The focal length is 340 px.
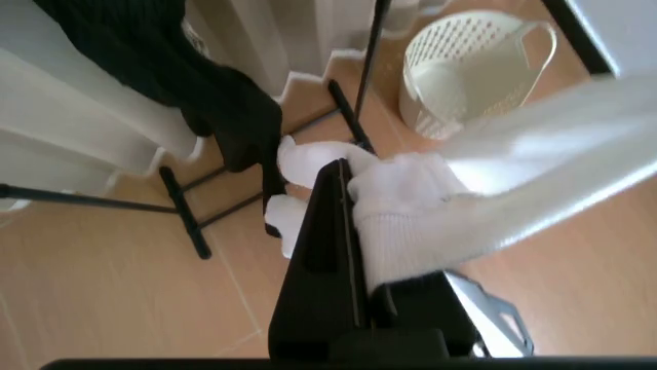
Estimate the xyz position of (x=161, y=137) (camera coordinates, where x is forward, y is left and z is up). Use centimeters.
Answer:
(107.9, 52.6, 15.1)

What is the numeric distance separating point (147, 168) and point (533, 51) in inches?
63.40

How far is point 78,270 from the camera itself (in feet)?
4.185

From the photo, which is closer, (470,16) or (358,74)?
(470,16)

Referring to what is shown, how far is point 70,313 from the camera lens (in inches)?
49.12

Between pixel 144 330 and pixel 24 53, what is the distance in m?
1.016

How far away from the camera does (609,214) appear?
126.2cm

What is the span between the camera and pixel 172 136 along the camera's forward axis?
1.127 metres

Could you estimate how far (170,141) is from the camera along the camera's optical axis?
3.740ft

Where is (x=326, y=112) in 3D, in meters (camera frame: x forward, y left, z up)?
(1.313, -0.010, 0.280)

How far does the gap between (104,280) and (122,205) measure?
0.515m

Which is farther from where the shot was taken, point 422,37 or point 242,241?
point 242,241

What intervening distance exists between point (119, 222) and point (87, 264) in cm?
19.6

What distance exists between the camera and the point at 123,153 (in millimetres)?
1125

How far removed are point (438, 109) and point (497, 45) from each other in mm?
289

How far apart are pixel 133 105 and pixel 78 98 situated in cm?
14.4

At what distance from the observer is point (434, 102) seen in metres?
1.315

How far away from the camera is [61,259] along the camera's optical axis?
1285 millimetres

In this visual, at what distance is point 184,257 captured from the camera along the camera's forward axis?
4.167 feet

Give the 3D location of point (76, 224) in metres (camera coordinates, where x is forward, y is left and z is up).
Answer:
(1.305, 0.974, -0.161)

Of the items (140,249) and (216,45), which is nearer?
(216,45)
